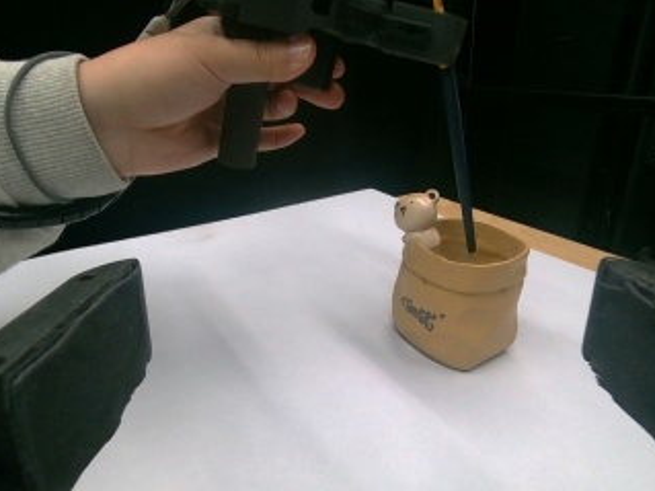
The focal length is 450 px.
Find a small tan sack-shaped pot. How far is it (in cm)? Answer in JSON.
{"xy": [458, 286], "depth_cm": 26.2}
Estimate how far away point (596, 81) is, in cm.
128.8
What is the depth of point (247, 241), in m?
0.491
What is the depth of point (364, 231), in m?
0.515
